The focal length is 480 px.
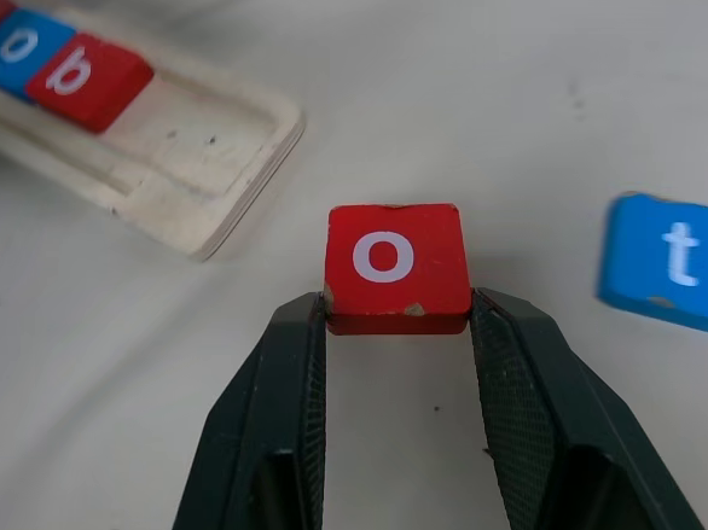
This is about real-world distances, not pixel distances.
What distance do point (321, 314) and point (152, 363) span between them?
0.064 metres

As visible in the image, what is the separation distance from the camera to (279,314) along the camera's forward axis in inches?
3.52

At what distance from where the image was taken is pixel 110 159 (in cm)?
15.3

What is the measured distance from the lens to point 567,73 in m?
0.156

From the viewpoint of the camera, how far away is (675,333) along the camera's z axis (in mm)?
120

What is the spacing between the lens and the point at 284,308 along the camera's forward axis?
9.3 centimetres

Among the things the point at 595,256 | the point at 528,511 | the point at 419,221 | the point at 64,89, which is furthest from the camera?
the point at 64,89

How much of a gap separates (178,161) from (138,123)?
2.3cm

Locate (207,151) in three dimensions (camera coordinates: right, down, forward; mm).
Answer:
(-47, -37, 153)

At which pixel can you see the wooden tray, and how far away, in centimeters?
[198,161], 15.2 centimeters

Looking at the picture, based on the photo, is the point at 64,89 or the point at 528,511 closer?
the point at 528,511

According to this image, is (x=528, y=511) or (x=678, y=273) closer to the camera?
(x=528, y=511)

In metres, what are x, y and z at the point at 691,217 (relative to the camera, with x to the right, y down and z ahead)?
(0.087, -0.012, 0.122)

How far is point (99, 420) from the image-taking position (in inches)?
5.01

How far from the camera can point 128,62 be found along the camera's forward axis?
0.162 metres

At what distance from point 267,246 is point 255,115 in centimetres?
4.7

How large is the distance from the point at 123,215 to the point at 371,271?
89 mm

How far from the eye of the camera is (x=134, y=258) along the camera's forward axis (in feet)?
0.475
